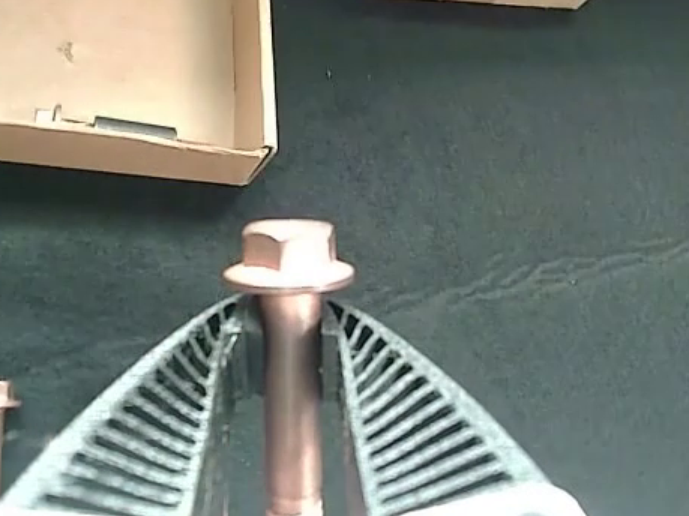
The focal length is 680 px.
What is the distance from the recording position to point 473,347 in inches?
13.17

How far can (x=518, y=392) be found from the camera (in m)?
0.339

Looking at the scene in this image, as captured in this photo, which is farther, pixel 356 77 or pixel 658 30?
pixel 658 30

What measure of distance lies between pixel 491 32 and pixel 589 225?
0.421ft

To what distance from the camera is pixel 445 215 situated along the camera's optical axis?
0.348 m

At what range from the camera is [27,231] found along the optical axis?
0.257 metres

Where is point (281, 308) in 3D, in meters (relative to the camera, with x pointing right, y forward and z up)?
(-0.011, 0.122, -0.009)

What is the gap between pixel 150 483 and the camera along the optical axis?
86 millimetres

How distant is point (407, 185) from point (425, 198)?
0.012 meters

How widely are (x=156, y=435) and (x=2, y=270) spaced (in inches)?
7.33

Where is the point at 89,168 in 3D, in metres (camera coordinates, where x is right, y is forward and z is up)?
(-0.099, 0.266, 0.035)

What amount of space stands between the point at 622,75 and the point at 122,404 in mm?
430

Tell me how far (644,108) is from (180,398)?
423mm

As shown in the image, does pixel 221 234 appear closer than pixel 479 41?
Yes

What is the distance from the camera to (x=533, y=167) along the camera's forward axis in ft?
1.263

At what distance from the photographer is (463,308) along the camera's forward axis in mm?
338

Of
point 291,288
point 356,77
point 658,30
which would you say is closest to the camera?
point 291,288

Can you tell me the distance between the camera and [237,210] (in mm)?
298

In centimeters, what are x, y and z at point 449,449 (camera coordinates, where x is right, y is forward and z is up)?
(1.4, 9.4, -2.6)

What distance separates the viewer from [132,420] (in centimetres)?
9.4

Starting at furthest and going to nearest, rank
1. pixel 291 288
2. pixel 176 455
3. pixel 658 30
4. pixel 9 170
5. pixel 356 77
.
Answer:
pixel 658 30
pixel 356 77
pixel 9 170
pixel 291 288
pixel 176 455

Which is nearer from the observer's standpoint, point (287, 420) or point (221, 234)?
point (287, 420)
